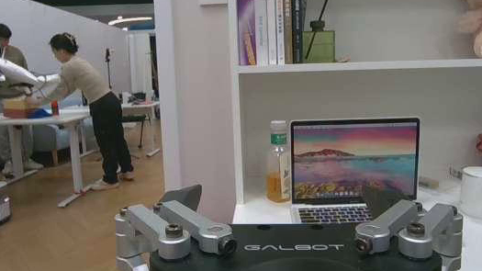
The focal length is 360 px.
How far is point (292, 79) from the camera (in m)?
1.110
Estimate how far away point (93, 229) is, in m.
2.510
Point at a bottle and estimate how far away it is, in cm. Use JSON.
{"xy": [277, 160], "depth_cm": 89.3}
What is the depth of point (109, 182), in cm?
345.9
